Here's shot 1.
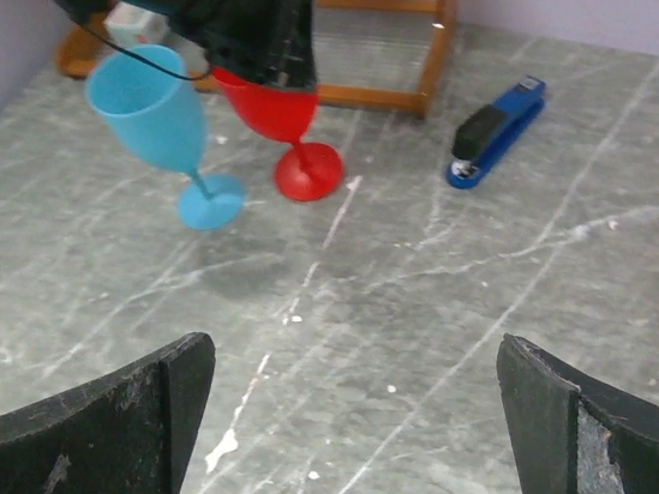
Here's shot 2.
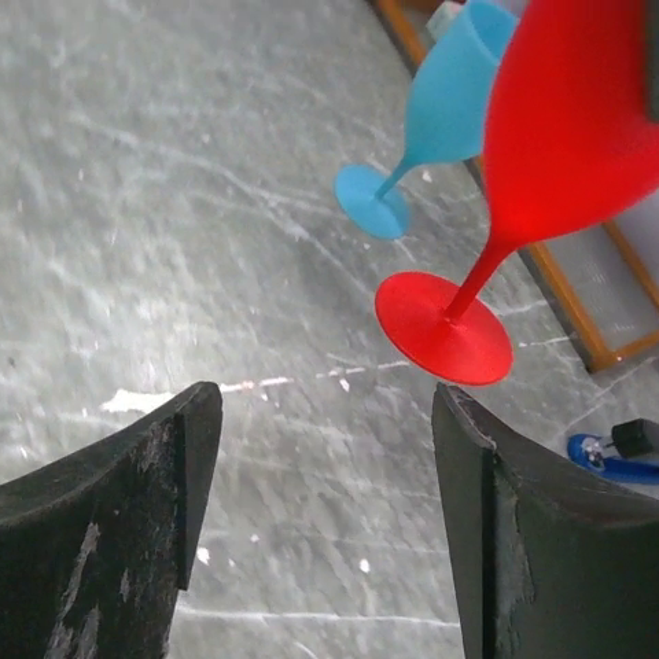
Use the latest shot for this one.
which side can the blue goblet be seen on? Right
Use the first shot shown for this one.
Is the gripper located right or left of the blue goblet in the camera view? Right
